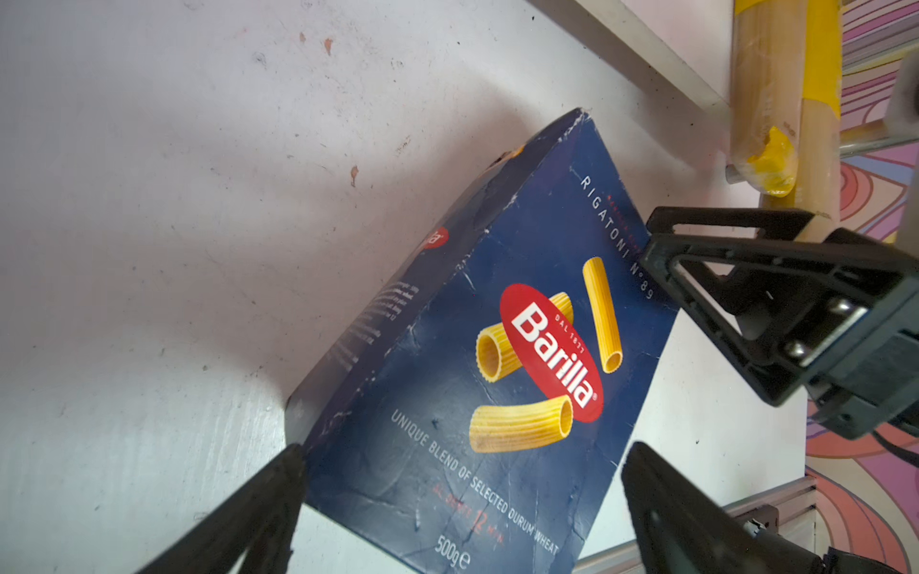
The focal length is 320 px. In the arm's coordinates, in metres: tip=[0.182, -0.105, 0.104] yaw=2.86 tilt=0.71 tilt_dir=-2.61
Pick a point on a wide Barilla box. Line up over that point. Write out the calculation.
Wide Barilla box: at (493, 365)
Spot straight below the gripper: (419, 430)
Offset right in the image ≈ 0.033 m
Offset up in the image ≈ 0.018 m
Image right, in the arm's axes = (cos(yaw), sin(yaw)) = (cos(2.86), sin(2.86)) = (-0.961, 0.278)
Image up, in the arm's axes = (-sin(yaw), cos(yaw)) = (-0.278, -0.961)
Move = offset right × image right + offset up × image up = 0.033 × (-0.961, 0.278) + 0.018 × (-0.278, -0.961) = (-0.037, -0.008) m
New position = tip + move = (0.182, -0.105) + (-0.037, -0.008) = (0.145, -0.113) m
Distance to move = √((-0.037)² + (-0.008)²) = 0.038 m
Lined up to begin with (within 0.02 m)? 0.038 ≥ 0.02, so no
